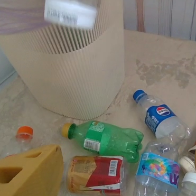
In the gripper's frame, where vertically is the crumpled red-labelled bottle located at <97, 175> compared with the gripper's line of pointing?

210 mm down

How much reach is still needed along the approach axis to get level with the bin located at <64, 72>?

approx. 258 mm

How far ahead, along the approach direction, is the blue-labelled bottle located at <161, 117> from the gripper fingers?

approx. 252 mm

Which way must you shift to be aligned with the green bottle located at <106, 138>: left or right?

left

